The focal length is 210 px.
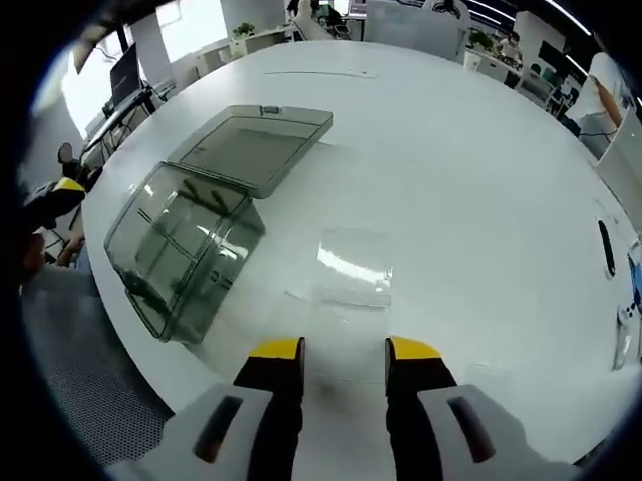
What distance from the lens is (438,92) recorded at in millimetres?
313

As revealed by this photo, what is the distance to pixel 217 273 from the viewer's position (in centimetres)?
12.6

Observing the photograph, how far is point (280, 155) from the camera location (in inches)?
7.49

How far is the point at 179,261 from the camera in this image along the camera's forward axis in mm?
160

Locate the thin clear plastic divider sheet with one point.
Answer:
(353, 267)

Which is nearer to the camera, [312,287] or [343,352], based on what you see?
[343,352]

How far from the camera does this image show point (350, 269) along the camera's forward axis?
0.506 ft

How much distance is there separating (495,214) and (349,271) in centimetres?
16.1

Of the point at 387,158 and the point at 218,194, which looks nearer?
the point at 218,194

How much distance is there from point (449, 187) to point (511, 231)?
0.266 ft

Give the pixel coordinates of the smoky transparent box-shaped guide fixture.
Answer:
(186,246)

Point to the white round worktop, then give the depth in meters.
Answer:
[482,199], 0.181 meters

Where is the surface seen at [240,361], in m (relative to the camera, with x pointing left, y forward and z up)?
(0.070, 0.124, -0.083)

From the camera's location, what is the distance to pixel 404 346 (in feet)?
0.29

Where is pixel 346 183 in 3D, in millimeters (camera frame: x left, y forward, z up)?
(-8, 192, 57)

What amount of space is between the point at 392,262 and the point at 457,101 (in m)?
0.38

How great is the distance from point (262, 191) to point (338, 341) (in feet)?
0.38

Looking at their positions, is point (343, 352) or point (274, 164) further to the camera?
point (274, 164)

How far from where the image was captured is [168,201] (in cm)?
19.5

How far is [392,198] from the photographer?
0.18 metres
